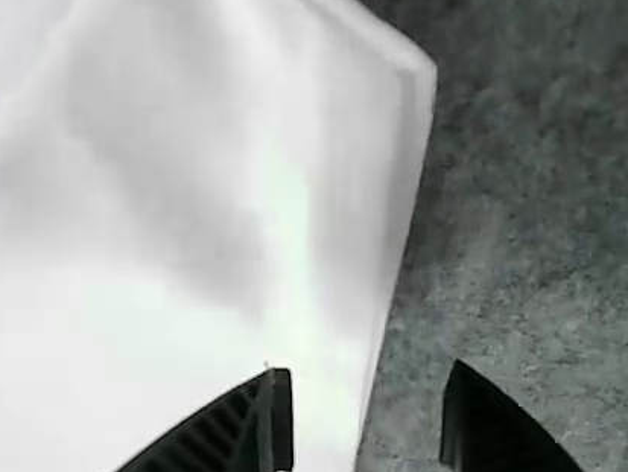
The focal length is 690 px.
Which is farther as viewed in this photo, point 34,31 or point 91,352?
point 91,352

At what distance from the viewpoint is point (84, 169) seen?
0.134 metres

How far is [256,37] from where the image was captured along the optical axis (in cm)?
12.4

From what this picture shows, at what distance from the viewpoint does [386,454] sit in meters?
0.158

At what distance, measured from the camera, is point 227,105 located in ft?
0.422

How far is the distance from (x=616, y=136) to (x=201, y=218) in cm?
8.0

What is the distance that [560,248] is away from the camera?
0.139 meters

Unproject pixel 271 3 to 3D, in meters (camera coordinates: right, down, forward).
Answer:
(-0.007, -0.040, 0.122)

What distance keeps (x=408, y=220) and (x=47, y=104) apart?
0.071m

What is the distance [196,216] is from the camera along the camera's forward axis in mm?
137

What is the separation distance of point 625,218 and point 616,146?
0.049 feet

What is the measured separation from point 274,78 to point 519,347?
7.6cm

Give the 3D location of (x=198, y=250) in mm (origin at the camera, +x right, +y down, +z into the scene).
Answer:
(-23, 3, 140)

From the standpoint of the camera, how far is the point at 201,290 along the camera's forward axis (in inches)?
5.65

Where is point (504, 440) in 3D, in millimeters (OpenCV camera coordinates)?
(28, 31, 102)

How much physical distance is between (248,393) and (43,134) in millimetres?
62

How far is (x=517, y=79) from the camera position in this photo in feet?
0.416

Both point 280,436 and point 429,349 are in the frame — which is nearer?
point 280,436

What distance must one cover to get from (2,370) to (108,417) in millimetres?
25

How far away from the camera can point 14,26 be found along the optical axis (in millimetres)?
125
